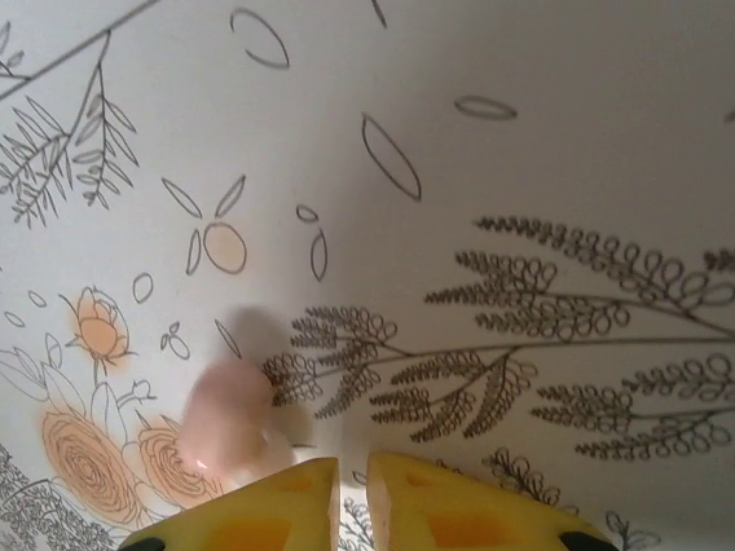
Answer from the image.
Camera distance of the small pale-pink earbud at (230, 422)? 91 millimetres
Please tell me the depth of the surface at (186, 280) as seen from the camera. 94 millimetres
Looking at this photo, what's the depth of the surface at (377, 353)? 81 millimetres
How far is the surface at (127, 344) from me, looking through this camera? 110 millimetres
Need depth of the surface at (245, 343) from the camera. 93 millimetres
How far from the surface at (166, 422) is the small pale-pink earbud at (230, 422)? 33 millimetres
